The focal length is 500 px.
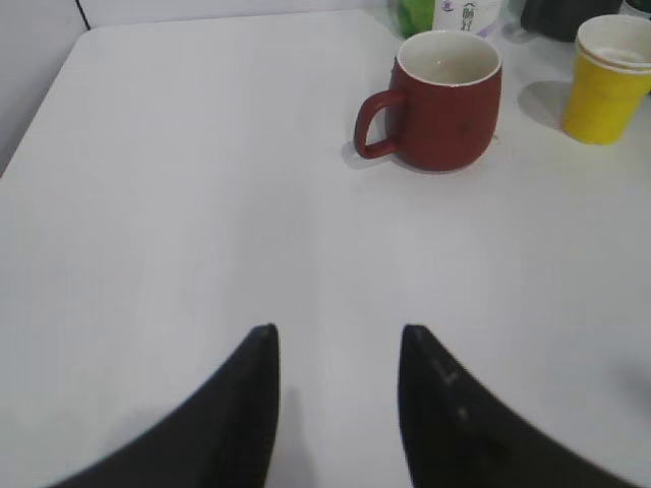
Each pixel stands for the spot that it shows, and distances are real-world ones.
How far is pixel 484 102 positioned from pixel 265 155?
0.185 meters

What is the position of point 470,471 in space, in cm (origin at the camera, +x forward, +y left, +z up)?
(6.5, -1.9, -3.2)

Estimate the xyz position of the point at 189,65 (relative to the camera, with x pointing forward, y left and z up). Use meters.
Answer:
(0.546, 0.147, 0.176)

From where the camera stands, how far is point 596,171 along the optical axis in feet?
1.326

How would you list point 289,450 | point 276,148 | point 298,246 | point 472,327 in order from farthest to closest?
point 276,148, point 298,246, point 472,327, point 289,450

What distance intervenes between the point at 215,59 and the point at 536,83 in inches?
13.19

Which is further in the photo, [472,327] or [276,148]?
[276,148]

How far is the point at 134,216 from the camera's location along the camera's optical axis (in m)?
0.394

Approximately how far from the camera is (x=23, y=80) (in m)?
0.529

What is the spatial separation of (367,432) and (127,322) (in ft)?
0.555

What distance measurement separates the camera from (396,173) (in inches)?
16.33

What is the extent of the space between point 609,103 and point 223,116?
33.0 centimetres

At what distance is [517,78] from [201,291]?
369mm

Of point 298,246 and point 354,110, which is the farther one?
point 354,110

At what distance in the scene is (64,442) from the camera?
280 mm

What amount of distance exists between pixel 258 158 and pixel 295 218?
0.081 m

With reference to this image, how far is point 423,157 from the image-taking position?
39.9 centimetres

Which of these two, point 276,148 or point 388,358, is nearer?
point 388,358

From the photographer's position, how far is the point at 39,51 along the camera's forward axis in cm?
54.4

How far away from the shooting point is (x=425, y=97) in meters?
0.362

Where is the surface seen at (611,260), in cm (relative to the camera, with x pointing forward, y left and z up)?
(34.5, -19.5, -2.3)

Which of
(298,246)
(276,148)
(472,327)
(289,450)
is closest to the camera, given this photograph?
(289,450)

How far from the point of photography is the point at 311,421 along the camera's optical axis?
0.280 metres
